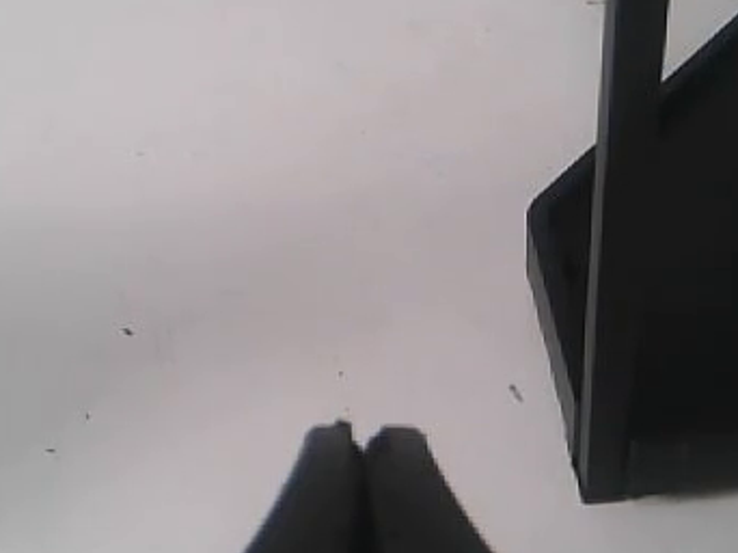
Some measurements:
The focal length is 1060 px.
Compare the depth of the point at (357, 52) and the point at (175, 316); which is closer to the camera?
the point at (175, 316)
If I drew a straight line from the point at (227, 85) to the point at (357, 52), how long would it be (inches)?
roughly 2.8 in
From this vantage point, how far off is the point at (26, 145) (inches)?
roughly 19.8 in
